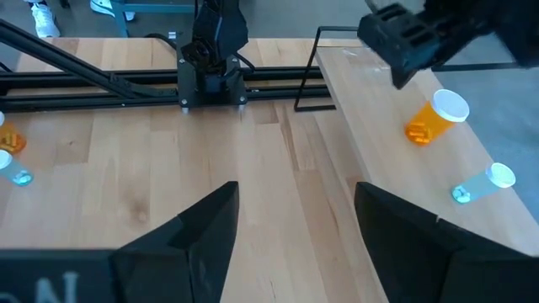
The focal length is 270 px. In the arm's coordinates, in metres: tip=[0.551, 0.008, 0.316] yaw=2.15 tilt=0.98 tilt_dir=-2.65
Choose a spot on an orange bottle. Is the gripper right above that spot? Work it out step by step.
Orange bottle: at (444, 112)
Spot straight below the gripper: (245, 296)
Error right in the image ≈ 0.208 m
Error up in the image ≈ 0.171 m
Image right, in the arm's axes = (cos(yaw), sin(yaw)) = (cos(2.15), sin(2.15)) = (-0.547, 0.837)
Image up, in the arm's axes = (-sin(yaw), cos(yaw)) = (-0.837, -0.547)
Move = error right × image right + error up × image up = 0.208 × (-0.547, 0.837) + 0.171 × (-0.837, -0.547) = (-0.257, 0.081) m
Target = tip + move = (0.551, 0.008) + (-0.257, 0.081) = (0.294, 0.089) m
Distance to move = √((-0.257)² + 0.081²) = 0.269 m
Lined up (within 0.02 m)? 0.269 ≥ 0.02, so no
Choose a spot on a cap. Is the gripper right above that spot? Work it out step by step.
Cap: at (6, 158)
Spot straight below the gripper: (245, 296)
Error right in the image ≈ -0.327 m
Error up in the image ≈ 0.142 m
Image right, in the arm's axes = (cos(yaw), sin(yaw)) = (cos(2.15), sin(2.15)) = (-0.547, 0.837)
Image up, in the arm's axes = (-sin(yaw), cos(yaw)) = (-0.837, -0.547)
Move = error right × image right + error up × image up = -0.327 × (-0.547, 0.837) + 0.142 × (-0.837, -0.547) = (0.060, -0.351) m
Target = tip + move = (0.551, 0.008) + (0.060, -0.351) = (0.611, -0.343) m
Distance to move = √(0.060² + (-0.351)²) = 0.356 m
Lined up (within 0.02 m)? 0.356 ≥ 0.02, so no
